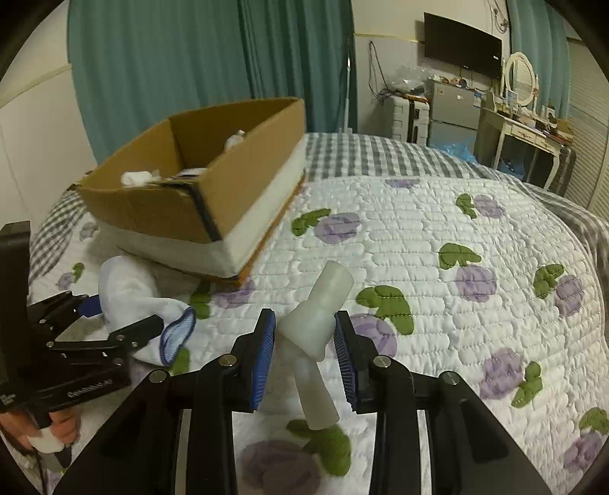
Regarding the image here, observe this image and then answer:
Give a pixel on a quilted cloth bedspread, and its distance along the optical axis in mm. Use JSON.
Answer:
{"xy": [438, 236], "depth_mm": 199}

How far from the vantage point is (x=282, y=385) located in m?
0.141

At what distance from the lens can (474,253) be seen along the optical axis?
17.9 centimetres

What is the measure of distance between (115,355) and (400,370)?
16.2 cm

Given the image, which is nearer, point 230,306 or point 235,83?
point 230,306

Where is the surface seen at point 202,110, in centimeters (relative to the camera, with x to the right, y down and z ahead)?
(-13.8, -19.8, 25.5)

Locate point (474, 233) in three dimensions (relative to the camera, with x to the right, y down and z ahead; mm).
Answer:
(176, -23, 194)

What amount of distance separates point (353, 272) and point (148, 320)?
0.543ft

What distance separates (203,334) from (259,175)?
0.139m

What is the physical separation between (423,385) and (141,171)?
0.368 m

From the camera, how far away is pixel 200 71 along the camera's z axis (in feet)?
3.349

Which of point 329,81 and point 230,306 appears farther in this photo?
point 329,81

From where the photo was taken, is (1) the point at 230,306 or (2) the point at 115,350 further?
(1) the point at 230,306

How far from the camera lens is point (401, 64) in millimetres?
1268

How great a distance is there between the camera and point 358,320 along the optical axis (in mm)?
162

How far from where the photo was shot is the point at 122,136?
701 mm

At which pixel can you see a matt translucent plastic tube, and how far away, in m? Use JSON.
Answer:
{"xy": [318, 331], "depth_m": 0.116}

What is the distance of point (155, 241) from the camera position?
16.4 centimetres

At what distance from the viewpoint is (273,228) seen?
0.237 metres
